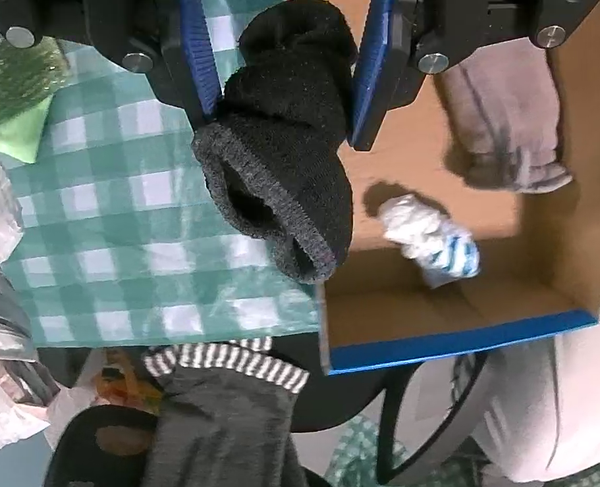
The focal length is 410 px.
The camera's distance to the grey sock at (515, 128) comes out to 26.1 cm.
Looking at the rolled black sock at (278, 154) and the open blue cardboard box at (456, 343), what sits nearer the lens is the rolled black sock.
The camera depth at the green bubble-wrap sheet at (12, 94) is 25.2 cm.
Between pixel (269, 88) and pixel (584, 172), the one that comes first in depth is pixel (269, 88).
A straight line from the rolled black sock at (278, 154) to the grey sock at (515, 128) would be 24.3 cm long.
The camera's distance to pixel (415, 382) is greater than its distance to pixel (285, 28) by 110.3 cm.
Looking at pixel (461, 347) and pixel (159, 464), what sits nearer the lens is pixel (461, 347).
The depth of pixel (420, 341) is 25.7 cm.
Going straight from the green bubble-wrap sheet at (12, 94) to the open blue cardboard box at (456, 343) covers 38.9 cm.
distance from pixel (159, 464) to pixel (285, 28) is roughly 56.2 cm
